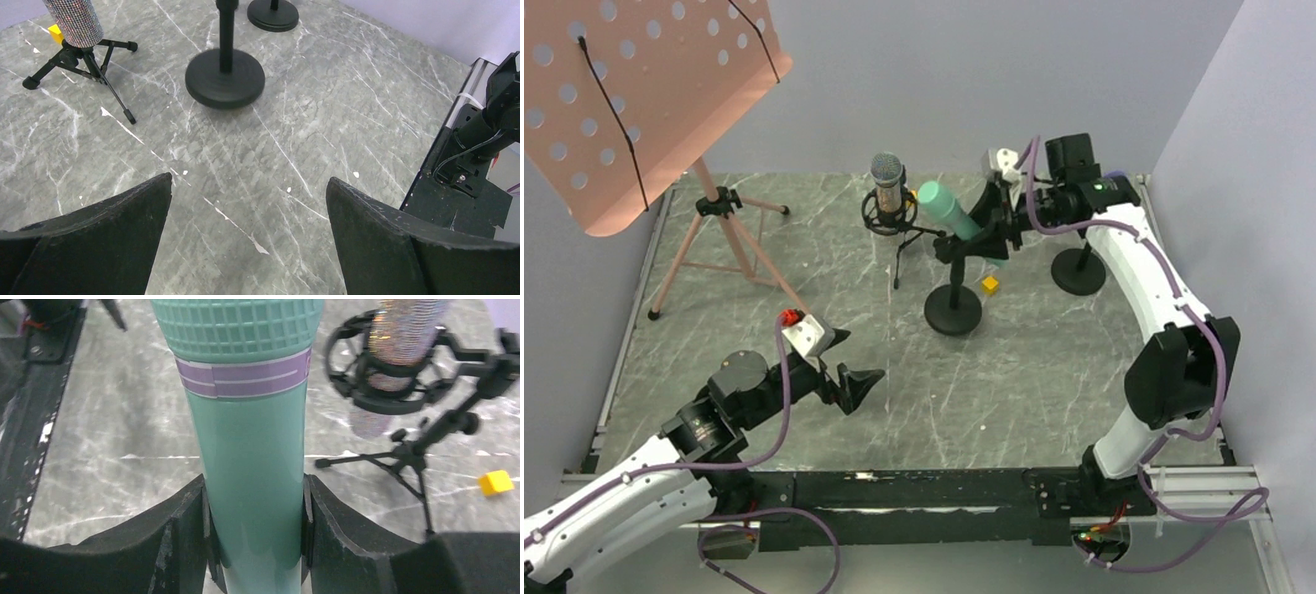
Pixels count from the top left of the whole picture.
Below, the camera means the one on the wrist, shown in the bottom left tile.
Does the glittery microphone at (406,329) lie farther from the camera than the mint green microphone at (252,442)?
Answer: Yes
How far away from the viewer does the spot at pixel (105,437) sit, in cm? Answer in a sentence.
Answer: The z-distance from the camera to the spot at pixel (105,437) is 46.3 cm.
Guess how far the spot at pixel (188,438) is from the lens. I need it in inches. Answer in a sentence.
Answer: Relative to the camera, the spot at pixel (188,438) sits at a depth of 18.2 in.
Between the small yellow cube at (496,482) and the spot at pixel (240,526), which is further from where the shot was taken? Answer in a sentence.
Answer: In this photo, of the spot at pixel (240,526) and the small yellow cube at (496,482), the more distant one is the small yellow cube at (496,482).
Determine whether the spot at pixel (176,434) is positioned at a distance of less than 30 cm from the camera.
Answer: No
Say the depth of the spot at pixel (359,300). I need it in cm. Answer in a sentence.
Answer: The camera sees the spot at pixel (359,300) at a depth of 56.6 cm.
